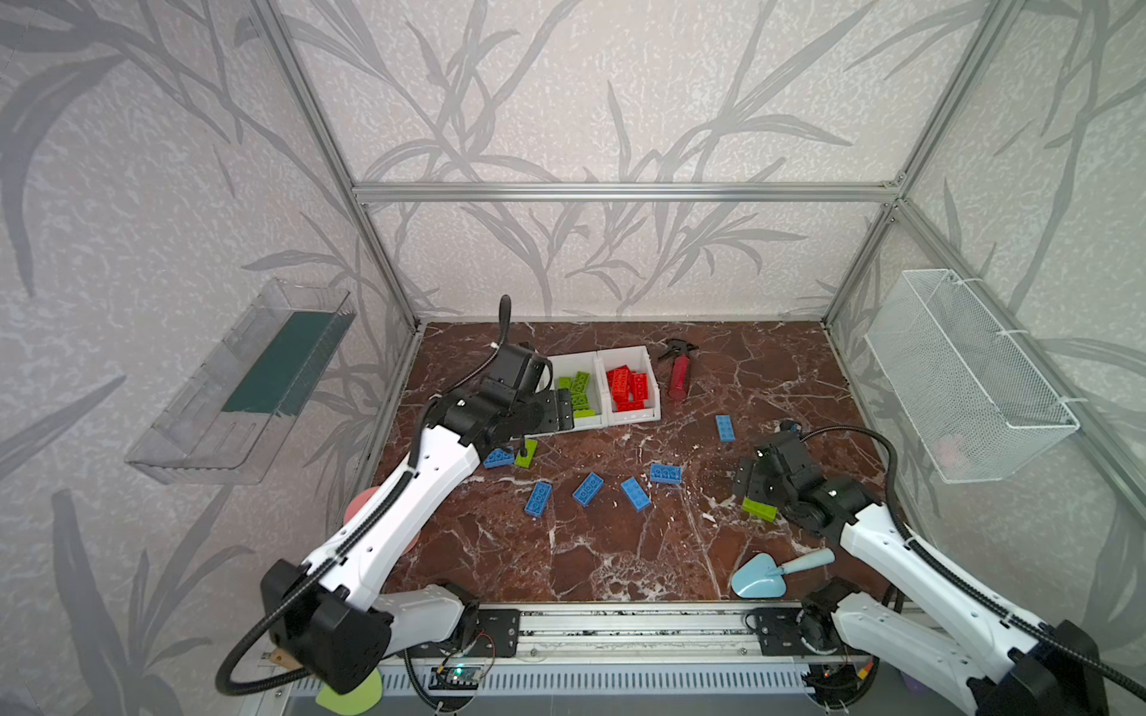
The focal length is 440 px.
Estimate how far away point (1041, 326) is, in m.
0.684
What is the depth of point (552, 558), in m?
0.833
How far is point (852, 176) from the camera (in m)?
0.960
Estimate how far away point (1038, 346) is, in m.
0.679
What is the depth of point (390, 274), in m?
1.105
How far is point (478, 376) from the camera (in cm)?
58.0
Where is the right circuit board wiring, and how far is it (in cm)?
(836, 685), 73.3 cm
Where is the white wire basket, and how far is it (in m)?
(989, 412), 0.625 m
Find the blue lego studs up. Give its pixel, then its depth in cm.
(637, 497), 89.3 cm
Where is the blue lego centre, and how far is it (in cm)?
(587, 491), 89.6 cm
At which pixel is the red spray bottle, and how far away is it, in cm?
(679, 388), 104.4 cm
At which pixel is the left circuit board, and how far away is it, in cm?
(438, 676), 71.1 cm
